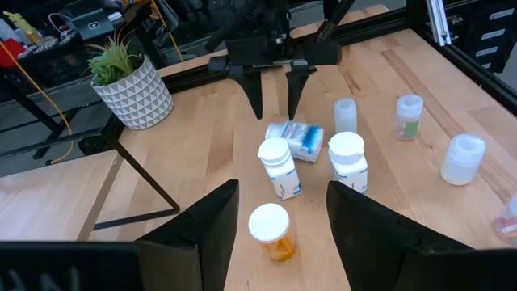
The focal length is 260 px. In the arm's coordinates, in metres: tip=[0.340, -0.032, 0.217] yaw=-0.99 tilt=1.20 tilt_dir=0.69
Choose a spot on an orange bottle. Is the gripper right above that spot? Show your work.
Orange bottle: at (271, 230)
Where the gripper would land: below the image
Gap right in the image ~ -0.042 m
Gap up in the image ~ 0.079 m
Image right, in the arm's axes = (cos(yaw), sin(yaw)) = (cos(-0.99), sin(-0.99)) = (0.549, -0.836)
Image up, in the arm's axes = (-sin(yaw), cos(yaw)) = (0.836, 0.549)
Move = gap right * image right + gap up * image up = -0.042 * (0.549, -0.836) + 0.079 * (0.836, 0.549) = (0.043, 0.078) m
New position = tip + move = (0.340, -0.032) + (0.043, 0.078) = (0.383, 0.046) m
Distance to move = sqrt(0.043**2 + 0.078**2) = 0.089 m
Lined up (within 0.02 m)? 0.089 >= 0.02, so no
